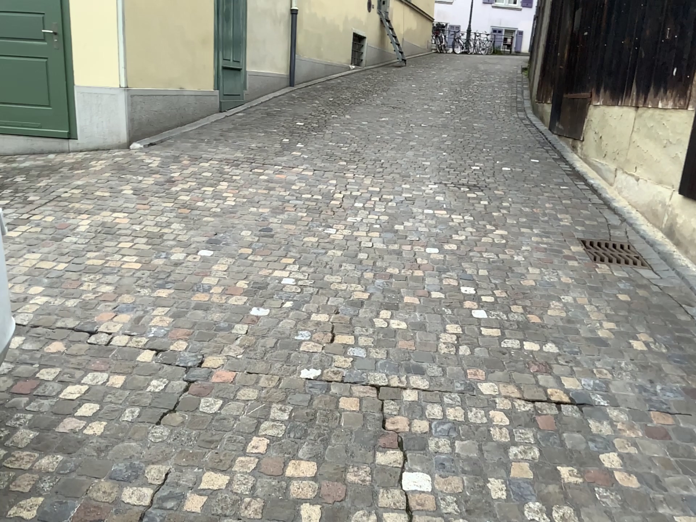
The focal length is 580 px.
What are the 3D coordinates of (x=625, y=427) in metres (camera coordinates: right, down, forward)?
(1.15, 0.67, 2.34)

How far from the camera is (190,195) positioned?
488cm

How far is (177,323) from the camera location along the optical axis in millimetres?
2928

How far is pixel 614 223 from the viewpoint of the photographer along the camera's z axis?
4914 millimetres

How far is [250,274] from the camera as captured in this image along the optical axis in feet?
11.6

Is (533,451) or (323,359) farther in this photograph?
(323,359)

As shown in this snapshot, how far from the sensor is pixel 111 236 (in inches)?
156

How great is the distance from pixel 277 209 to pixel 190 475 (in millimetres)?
2949

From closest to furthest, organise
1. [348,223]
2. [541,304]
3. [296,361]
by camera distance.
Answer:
[296,361], [541,304], [348,223]

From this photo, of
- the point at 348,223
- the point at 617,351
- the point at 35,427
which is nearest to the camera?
the point at 35,427

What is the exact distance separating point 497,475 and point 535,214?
3.29 meters

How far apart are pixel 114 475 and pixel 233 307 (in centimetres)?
130

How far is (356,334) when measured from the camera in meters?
2.94

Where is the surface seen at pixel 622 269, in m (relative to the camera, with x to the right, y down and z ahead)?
(1.91, 0.05, 3.94)

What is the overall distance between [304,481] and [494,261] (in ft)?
7.88

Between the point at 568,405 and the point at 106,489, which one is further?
the point at 568,405

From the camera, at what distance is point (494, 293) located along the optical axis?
3.46 metres

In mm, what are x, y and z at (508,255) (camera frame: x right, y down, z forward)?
(1162, -40, 4043)

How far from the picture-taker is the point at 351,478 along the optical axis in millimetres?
1999

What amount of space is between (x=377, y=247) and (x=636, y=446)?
7.15 ft

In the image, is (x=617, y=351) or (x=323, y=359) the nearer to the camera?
(x=323, y=359)

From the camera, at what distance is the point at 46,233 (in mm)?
3918

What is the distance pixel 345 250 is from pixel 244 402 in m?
1.79
